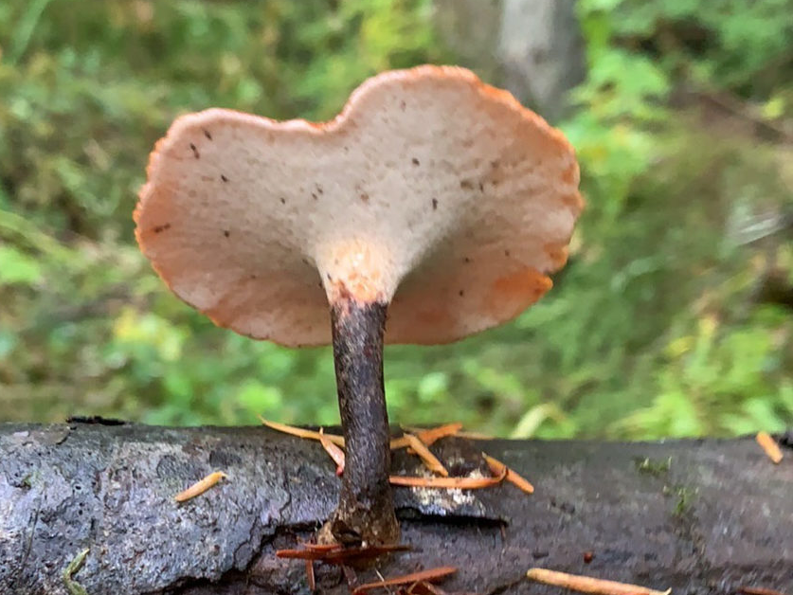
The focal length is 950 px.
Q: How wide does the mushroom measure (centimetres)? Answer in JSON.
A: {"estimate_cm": 5.7}
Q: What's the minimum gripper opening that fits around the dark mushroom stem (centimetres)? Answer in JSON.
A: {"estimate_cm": 0.6}
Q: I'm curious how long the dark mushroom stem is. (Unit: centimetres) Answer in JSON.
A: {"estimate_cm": 3.1}
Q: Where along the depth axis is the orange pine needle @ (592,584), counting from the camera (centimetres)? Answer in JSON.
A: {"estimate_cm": 11.2}
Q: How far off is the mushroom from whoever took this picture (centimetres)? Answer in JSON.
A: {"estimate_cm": 12.9}
